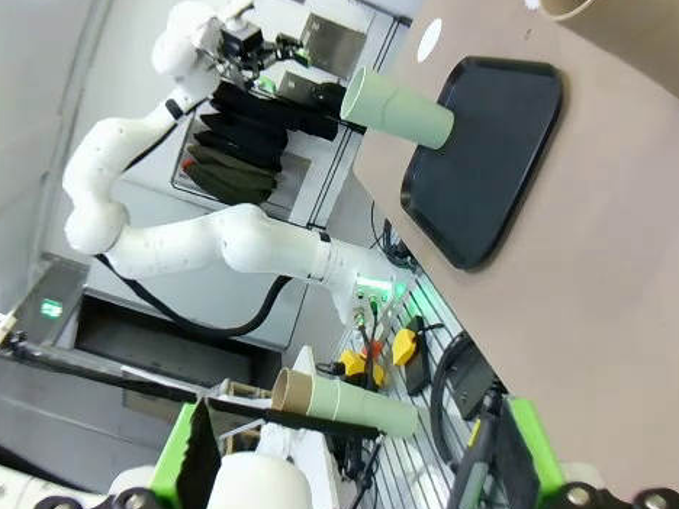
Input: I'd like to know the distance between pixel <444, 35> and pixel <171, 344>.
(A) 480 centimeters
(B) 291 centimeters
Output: A
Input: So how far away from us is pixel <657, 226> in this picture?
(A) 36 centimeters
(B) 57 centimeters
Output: A
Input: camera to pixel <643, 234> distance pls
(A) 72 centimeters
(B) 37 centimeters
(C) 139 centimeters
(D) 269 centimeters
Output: B
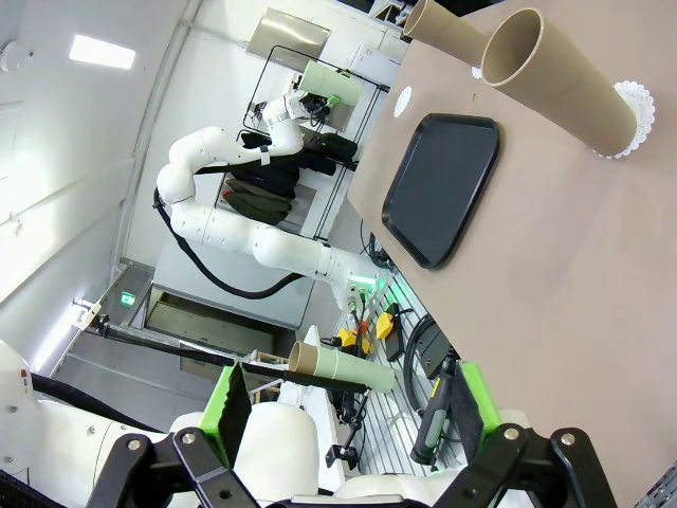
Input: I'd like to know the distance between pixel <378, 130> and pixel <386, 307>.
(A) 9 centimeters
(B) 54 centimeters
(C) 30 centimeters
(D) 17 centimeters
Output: B
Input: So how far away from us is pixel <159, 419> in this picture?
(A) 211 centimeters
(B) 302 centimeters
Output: B
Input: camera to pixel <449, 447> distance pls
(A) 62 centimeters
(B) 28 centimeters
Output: A
